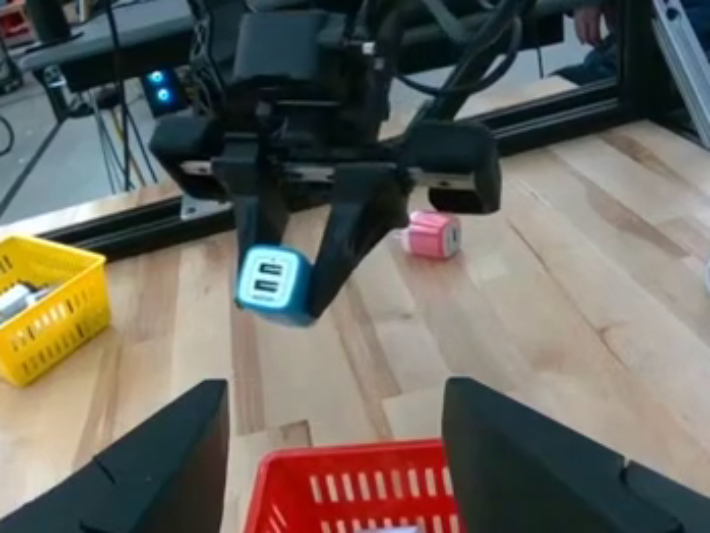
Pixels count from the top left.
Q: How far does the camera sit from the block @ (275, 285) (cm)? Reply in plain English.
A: 31.2 cm, roughly.
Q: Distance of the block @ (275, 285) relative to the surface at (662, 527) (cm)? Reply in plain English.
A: Approximately 25.8 cm.
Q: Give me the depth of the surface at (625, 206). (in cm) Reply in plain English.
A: Close to 51.0 cm.
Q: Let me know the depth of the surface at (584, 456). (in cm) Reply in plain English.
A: That's 7.8 cm.
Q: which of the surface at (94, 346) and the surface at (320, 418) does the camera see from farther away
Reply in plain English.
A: That would be the surface at (94, 346).
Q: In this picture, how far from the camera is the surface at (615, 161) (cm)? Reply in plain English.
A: The camera is 57.4 cm from the surface at (615, 161).
